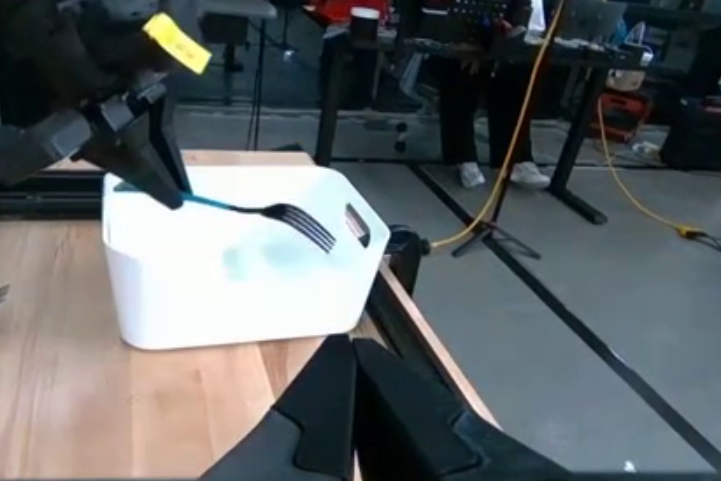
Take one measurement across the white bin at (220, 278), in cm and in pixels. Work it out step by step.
True size ≈ 18.6 cm
Edge pixels: (109, 264), (386, 239)
Size in pixels = √((386 − 109)² + (264 − 239)²) = 278 px
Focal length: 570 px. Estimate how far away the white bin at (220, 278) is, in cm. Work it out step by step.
Depth = focal length × true size ÷ size in pixels = 570 × 18.6 ÷ 278 = 38.1 cm
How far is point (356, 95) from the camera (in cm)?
352.6
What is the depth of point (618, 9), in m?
2.456
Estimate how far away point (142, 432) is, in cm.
33.0
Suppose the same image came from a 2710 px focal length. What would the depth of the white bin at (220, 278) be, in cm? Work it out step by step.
Depth = focal length × true size ÷ size in pixels = 2710 × 18.6 ÷ 278 = 181.3 cm
